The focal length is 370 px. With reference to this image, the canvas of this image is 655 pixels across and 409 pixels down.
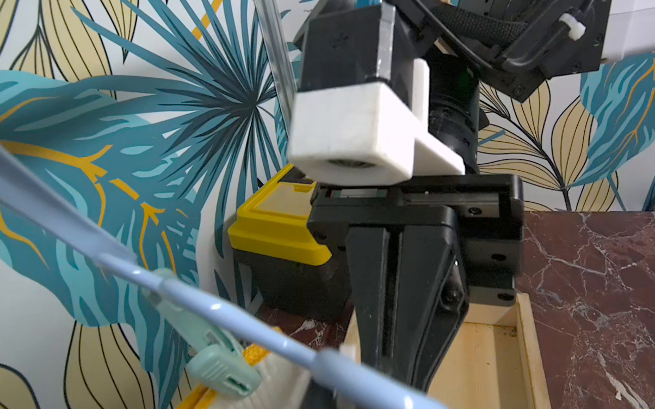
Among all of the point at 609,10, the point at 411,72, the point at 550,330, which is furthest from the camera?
the point at 550,330

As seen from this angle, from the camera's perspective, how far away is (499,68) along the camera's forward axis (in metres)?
0.195

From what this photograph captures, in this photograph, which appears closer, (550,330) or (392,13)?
(392,13)

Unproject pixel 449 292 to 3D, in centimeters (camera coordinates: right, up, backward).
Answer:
(5.8, -3.9, -17.3)

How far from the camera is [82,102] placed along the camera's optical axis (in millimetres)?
408

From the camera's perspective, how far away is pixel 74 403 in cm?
41.2

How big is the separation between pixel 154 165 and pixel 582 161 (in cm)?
76.0

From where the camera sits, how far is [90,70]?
414 millimetres

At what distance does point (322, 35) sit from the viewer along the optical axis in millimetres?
109

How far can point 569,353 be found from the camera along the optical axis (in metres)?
0.472

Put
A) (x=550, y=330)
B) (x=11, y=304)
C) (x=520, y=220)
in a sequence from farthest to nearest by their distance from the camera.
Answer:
(x=550, y=330), (x=11, y=304), (x=520, y=220)

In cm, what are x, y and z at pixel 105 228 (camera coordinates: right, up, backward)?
(-24.9, -2.3, -43.8)

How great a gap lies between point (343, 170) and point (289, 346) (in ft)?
0.156

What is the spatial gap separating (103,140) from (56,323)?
183 millimetres

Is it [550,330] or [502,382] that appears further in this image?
[550,330]

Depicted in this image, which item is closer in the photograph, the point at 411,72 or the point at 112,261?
the point at 112,261

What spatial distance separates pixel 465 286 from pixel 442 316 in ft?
0.060

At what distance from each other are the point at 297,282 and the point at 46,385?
0.289 meters

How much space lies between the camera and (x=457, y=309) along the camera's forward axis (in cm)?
17.7

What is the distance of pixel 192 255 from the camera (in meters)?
0.566

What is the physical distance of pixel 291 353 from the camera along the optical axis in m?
0.089

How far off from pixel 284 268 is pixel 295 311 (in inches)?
3.93

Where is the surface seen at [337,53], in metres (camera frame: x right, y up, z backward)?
(0.003, 0.042, -0.106)
